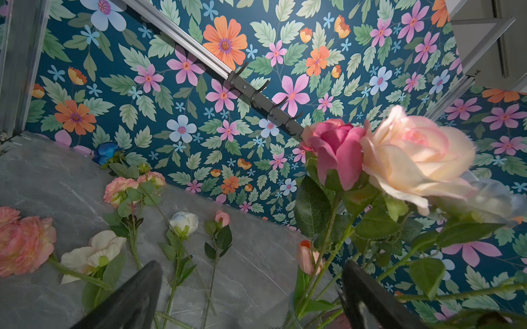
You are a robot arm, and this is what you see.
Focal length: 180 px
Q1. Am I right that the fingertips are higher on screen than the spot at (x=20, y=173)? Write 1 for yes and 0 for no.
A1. 0

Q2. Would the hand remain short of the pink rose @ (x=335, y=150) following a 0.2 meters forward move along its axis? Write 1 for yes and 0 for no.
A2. 0

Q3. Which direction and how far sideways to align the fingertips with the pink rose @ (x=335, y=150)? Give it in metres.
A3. right: 0.07 meters

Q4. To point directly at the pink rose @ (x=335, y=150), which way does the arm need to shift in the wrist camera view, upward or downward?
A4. up

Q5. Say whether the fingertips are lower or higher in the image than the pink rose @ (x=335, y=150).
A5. lower

